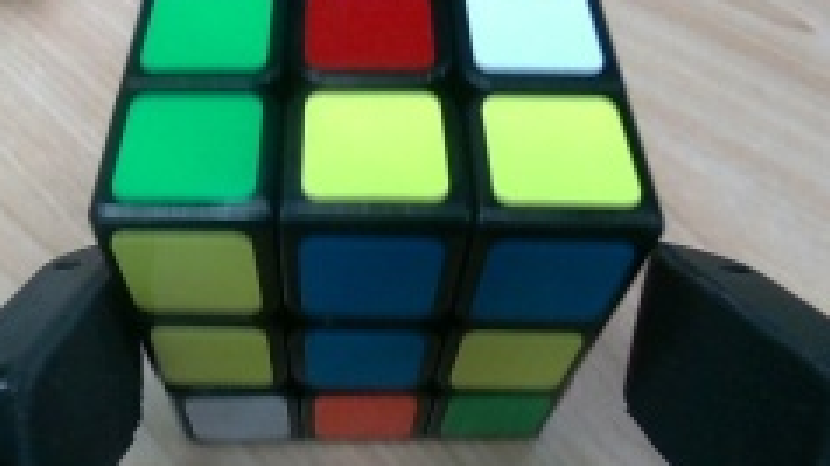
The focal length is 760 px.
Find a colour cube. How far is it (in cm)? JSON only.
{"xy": [376, 215], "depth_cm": 6.7}
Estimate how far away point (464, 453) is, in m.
0.116
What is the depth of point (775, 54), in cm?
16.7
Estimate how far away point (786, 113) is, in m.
0.156
